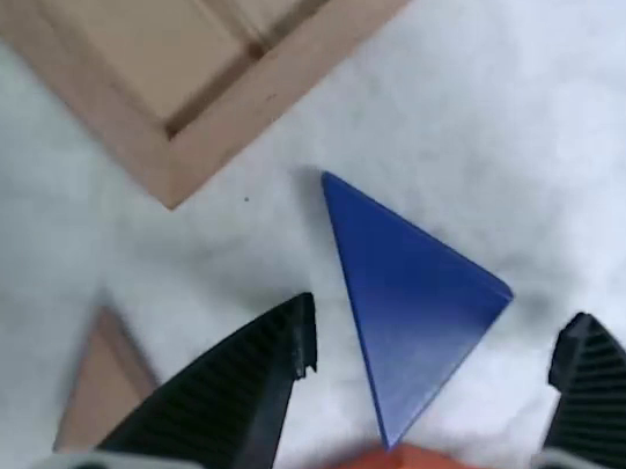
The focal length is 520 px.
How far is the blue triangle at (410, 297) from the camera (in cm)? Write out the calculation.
Real size ≈ 3.1 cm
Endpoints: (353, 311), (495, 278)
Apparent size = √((495 − 353)² + (311 − 278)²) = 146 px
Distance from the camera = focal length × real size / apparent size = 520 × 3.1 / 146 = 11.0 cm
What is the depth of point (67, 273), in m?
0.12
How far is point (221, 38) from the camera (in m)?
0.10
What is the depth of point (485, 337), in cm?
12.3
